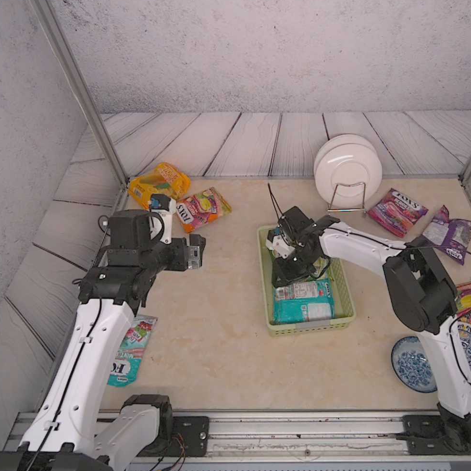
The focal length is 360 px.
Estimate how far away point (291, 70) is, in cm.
98.0
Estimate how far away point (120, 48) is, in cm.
93.7
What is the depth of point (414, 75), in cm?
99.0
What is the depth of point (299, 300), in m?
0.918
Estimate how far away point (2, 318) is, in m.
0.717
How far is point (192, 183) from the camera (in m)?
1.220
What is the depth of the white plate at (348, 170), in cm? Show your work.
Opposite edges: (314, 170), (382, 170)
True size ≈ 19.9 cm
Size in pixels = 382 - 314 = 68 px
Distance from the camera = focal length · true size / size in pixels = 360 · 19.9 / 68 = 105.4 cm
